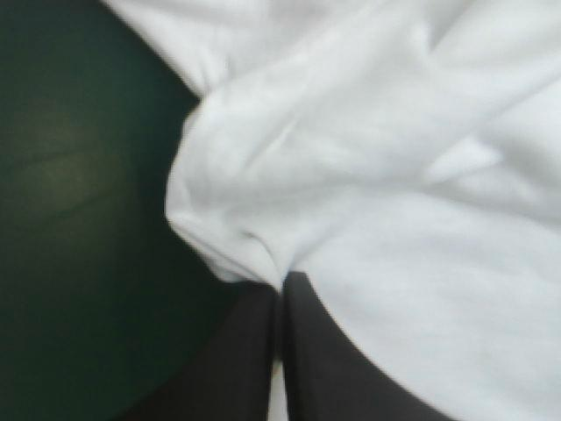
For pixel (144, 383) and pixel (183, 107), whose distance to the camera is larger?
Pixel (144, 383)
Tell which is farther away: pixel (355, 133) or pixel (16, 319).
Pixel (16, 319)
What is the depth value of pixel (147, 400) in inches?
2.5 inches
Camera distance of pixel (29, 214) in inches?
5.7 inches
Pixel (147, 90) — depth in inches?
5.3 inches
